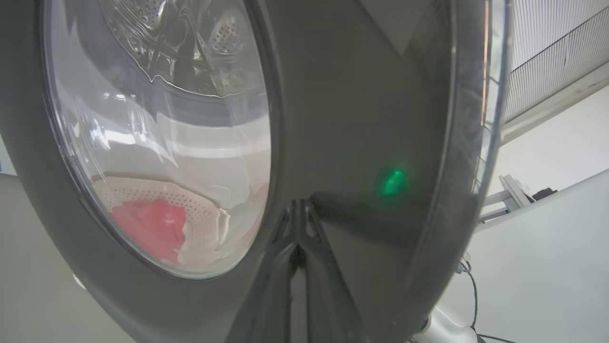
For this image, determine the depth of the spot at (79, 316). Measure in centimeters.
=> 42.1 cm
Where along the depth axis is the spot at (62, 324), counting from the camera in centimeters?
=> 39.4 cm
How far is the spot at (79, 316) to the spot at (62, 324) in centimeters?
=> 2.9 cm
